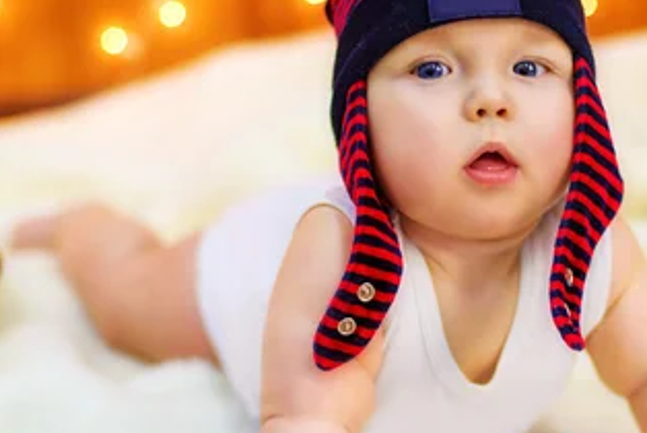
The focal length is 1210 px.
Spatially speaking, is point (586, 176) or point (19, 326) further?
point (19, 326)

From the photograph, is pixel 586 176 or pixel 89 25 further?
pixel 89 25

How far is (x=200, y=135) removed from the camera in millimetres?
1715

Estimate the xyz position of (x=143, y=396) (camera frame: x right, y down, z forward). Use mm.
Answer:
(-148, 149, 1002)

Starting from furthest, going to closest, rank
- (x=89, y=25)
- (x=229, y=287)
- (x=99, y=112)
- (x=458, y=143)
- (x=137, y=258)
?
(x=89, y=25), (x=99, y=112), (x=137, y=258), (x=229, y=287), (x=458, y=143)

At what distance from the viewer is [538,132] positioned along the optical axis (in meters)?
0.76

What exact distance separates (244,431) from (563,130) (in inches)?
14.2

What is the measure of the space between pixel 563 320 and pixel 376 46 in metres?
0.21

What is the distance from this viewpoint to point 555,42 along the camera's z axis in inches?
30.8

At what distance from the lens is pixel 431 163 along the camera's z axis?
751 mm

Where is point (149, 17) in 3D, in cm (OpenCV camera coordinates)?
(-30, -35, 216)

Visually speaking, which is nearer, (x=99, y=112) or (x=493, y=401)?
(x=493, y=401)

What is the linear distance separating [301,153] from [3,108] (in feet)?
2.27

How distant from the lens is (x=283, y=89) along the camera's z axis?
5.86 feet

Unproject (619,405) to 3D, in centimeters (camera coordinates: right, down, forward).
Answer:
(25, 16, 102)

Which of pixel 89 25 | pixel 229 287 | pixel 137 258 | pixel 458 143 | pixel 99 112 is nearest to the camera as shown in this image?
pixel 458 143

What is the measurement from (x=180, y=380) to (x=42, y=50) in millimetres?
1245

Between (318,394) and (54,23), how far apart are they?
1503mm

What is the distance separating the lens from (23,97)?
6.92 ft

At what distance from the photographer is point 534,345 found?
83 cm

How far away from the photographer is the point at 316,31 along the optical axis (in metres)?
2.20

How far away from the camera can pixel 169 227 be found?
4.83ft
